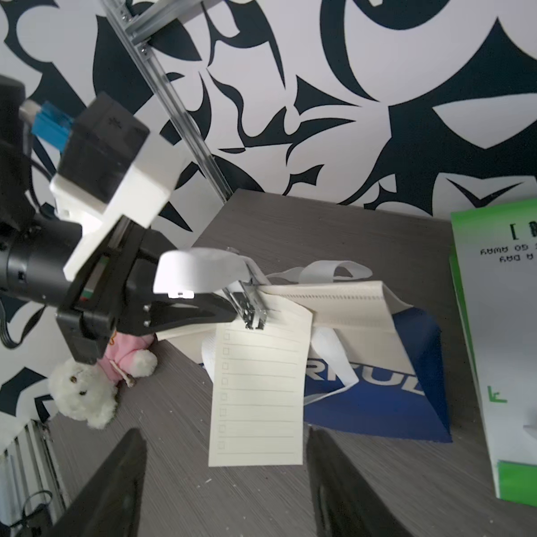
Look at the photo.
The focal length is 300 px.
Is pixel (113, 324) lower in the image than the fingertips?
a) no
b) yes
a
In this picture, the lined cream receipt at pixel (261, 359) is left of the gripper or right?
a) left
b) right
b
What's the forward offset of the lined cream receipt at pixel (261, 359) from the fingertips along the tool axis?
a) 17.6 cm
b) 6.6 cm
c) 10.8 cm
c
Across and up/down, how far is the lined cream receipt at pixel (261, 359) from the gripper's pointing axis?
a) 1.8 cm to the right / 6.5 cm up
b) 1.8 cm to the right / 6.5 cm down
b
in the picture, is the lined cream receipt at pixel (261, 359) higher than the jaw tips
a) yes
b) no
a
